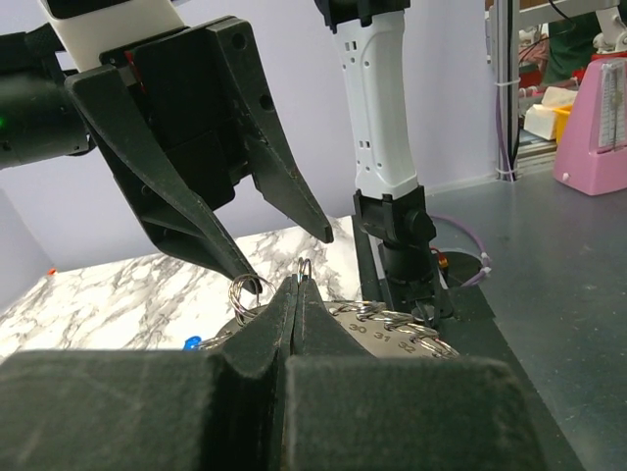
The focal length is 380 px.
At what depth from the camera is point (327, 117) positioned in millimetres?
739

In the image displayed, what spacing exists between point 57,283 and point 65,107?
2.416 ft

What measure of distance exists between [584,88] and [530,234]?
251 millimetres

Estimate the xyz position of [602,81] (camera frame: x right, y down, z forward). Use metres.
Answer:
(0.431, -0.237, 0.571)

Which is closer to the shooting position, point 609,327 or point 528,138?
point 609,327

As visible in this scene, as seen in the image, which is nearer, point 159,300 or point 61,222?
point 159,300

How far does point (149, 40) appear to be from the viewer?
189mm

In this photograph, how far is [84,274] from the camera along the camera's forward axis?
0.821 metres

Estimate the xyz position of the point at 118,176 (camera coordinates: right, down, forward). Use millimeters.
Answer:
(-99, -32, 190)

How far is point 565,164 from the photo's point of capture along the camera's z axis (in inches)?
26.16

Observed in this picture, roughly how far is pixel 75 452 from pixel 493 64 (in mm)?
796

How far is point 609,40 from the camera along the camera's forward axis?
3.470 ft

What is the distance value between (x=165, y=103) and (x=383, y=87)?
0.267 m

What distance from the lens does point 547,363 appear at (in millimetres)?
382

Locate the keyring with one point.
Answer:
(402, 329)

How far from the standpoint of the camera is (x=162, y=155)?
0.592 ft

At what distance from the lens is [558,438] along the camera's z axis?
318 mm
